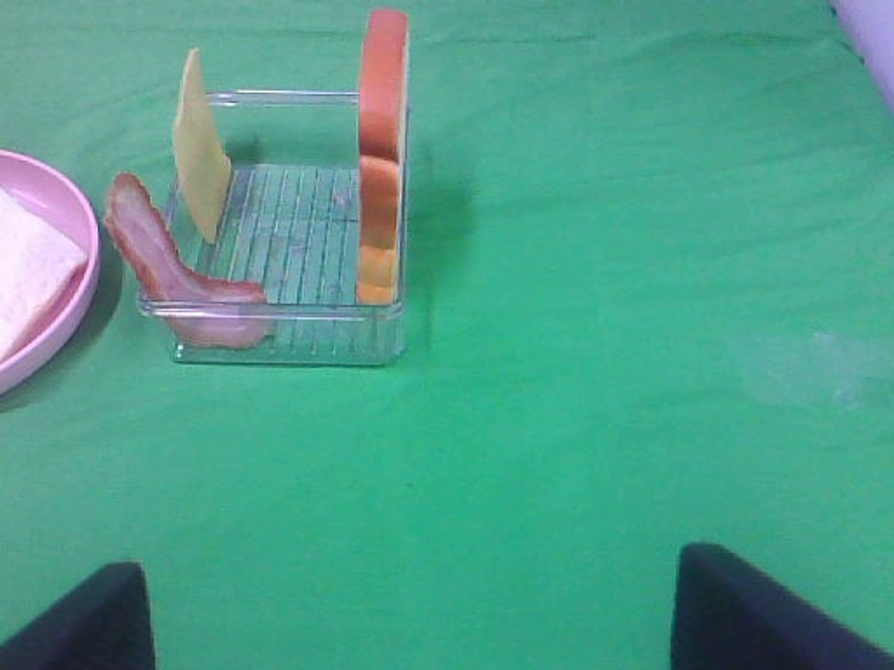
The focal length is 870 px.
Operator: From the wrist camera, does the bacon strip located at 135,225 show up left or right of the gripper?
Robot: Left.
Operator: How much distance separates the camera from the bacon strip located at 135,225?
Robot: Approximately 43.1cm.
